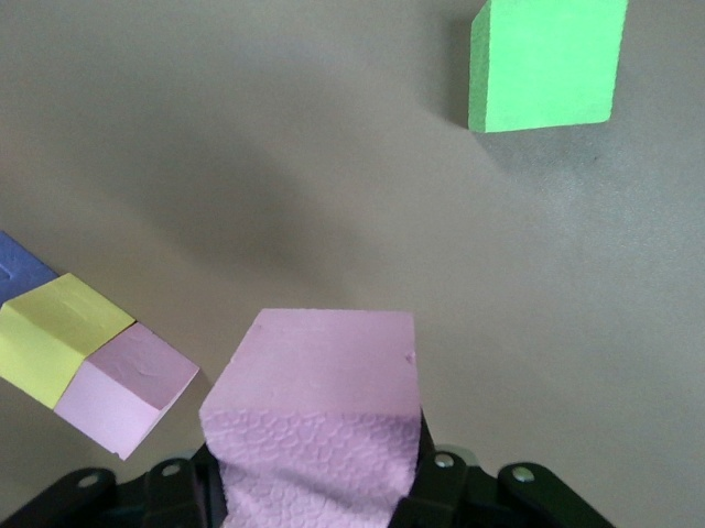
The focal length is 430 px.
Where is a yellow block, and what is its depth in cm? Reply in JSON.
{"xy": [55, 325], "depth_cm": 29.3}
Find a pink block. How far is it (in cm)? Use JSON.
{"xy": [128, 384], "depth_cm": 29.5}
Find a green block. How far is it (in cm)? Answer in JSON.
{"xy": [544, 55], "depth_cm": 19.7}
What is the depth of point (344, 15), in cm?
25.7
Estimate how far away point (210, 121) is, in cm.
28.7
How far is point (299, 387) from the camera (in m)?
0.124
